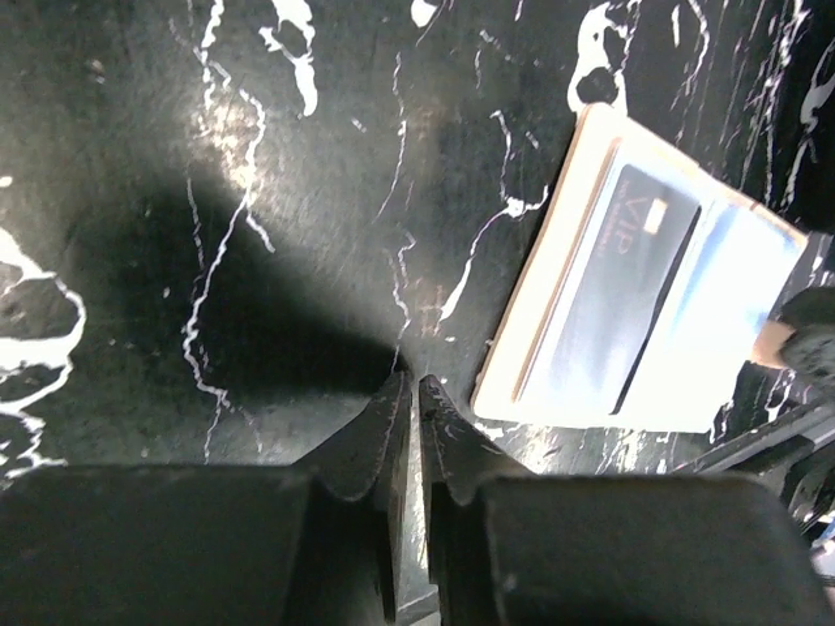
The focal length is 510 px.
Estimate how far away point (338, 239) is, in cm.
12.6
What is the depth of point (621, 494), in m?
0.033
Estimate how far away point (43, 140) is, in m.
0.091
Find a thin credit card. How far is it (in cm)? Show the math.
Location: (650, 221)
Edges: (567, 404), (660, 182)
Span in pixels = √((660 - 567)² + (404 - 182)²) = 241 px
True span ≈ 8.3 cm
Distance from the camera = focal length · true span / span in pixels = 510 · 8.3 / 241 = 17.6 cm
